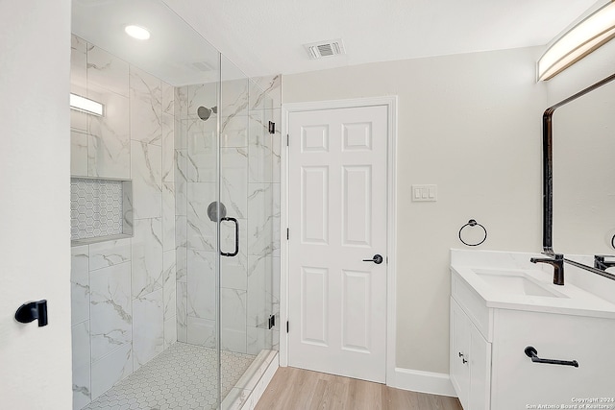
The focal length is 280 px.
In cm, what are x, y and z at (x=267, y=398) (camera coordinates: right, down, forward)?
(-27, 132, 193)

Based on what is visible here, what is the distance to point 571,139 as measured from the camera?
62.3 inches

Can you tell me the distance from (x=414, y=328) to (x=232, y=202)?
1.58 meters

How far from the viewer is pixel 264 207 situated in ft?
7.53

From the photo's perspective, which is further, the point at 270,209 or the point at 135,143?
the point at 270,209

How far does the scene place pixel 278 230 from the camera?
7.58ft

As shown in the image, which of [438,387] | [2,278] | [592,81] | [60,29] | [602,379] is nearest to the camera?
[2,278]

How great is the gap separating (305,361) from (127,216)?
167 centimetres

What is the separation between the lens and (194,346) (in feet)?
6.12

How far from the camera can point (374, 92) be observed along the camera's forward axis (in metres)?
2.08

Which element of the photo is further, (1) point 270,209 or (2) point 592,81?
(1) point 270,209

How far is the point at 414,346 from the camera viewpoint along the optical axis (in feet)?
6.68

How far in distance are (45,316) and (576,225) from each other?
2.34m

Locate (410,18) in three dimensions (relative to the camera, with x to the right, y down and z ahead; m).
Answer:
(0.57, -1.03, 1.57)

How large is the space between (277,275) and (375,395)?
3.57 feet

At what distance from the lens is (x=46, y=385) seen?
0.83 meters

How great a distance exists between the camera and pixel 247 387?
190cm

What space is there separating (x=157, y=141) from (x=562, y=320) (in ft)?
7.59

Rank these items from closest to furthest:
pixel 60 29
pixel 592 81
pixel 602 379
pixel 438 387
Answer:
pixel 60 29, pixel 602 379, pixel 592 81, pixel 438 387

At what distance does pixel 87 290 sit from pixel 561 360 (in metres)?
2.21

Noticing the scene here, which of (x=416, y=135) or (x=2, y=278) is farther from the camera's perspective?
(x=416, y=135)

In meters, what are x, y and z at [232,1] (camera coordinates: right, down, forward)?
(-0.38, -1.04, 1.45)

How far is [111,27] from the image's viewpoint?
130cm
